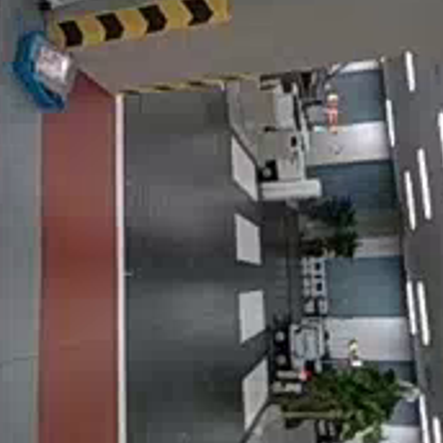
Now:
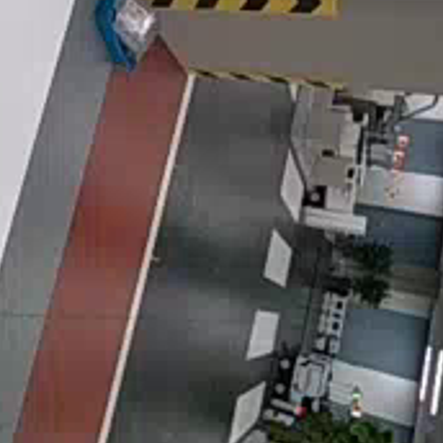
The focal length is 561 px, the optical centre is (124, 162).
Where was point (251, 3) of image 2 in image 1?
[153, 26]
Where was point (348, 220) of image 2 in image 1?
[304, 185]
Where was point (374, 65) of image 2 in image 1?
[276, 53]
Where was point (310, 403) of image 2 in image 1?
[312, 365]
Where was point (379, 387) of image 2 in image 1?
[374, 332]
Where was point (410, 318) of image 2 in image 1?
[385, 259]
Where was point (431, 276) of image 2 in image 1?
[393, 216]
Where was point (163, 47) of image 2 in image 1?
[86, 79]
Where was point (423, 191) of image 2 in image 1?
[366, 139]
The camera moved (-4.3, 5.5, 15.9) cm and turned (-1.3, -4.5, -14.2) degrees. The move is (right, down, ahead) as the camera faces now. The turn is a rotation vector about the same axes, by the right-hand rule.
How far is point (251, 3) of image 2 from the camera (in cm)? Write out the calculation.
Match in image 1: (153, 26)
Lens distortion: small
Without the rotation = (153, 26) rotated by (1.3, 4.5, 14.2) degrees = (232, 28)
Disparity in y = 28 - 3 = 25 px
Pixels from centre = 28 - 162 = -134 px
Depth = (focal length * move down - pixels from centre * move ahead) / disparity = (561 * 5.5 - (-134) * 15.9) / 25 = (3085.5 - (-2130.6)) / 25 = 5216.1 / 25 = 208.6 cm
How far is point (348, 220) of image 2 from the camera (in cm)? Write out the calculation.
Match in image 1: (304, 185)
Lens distortion: small
Without the rotation = (304, 185) rotated by (1.3, 4.5, 14.2) degrees = (343, 223)
Disparity in x = 343 - 348 = -5 px, too small to triangulate
Depth ≈ 838.9 cm
